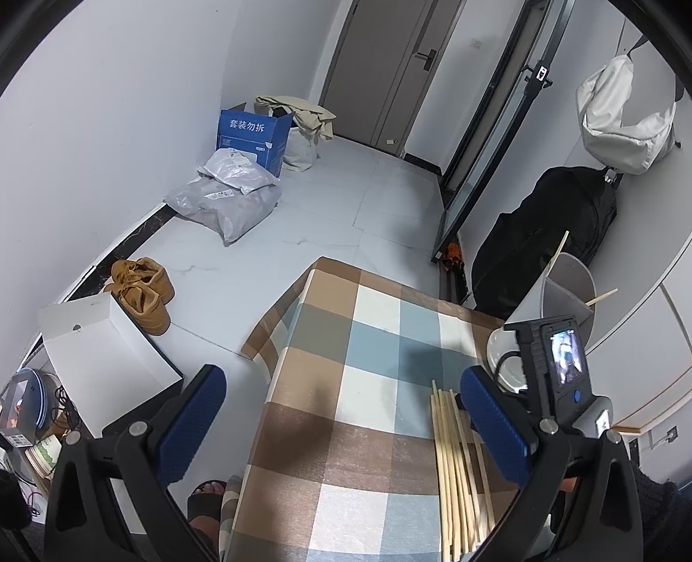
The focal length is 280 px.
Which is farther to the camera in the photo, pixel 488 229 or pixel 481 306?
pixel 488 229

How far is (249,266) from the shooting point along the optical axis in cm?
83.0

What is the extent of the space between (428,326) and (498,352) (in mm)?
102

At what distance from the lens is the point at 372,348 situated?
28.9 centimetres

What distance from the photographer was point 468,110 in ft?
5.766

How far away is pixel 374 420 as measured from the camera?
0.231 metres

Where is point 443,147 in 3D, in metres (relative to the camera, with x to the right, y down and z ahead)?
(0.816, -1.130, 2.028)

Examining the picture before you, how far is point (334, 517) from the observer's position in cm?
15.7

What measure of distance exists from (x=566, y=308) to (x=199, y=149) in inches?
46.63

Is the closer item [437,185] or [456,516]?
[456,516]

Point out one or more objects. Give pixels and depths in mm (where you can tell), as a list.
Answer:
- white box [101,345]
- black bag [548,229]: 450 mm
- small table [365,327]: 305 mm
- blue carton [253,135]: 967 mm

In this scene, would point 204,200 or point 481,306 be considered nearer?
point 481,306

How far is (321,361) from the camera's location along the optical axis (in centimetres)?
25.8

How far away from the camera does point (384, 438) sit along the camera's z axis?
0.722ft

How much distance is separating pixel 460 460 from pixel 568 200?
1.718 ft

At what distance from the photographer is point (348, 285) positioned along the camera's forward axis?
1.126 ft

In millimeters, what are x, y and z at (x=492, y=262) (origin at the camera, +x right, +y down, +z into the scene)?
(368, -51, 625)

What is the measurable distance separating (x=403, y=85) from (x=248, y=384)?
2251mm
